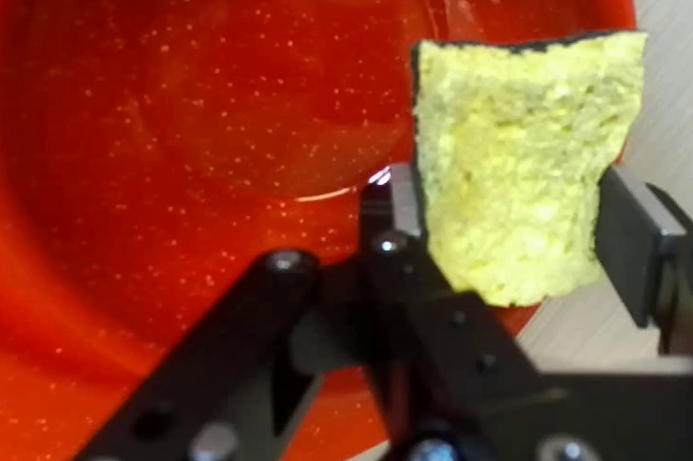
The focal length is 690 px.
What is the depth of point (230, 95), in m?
0.214
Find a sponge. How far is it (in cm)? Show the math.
Position in the image: (527, 158)
Endpoints: (418, 175), (607, 167)
Size in the image = sqrt((607 - 418)^2 + (175 - 167)^2) = 189 px
True size ≈ 4.4 cm
Depth = focal length * true size / size in the image = 690 * 4.4 / 189 = 16.1 cm
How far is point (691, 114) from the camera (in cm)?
25.6
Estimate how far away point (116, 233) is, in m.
0.201
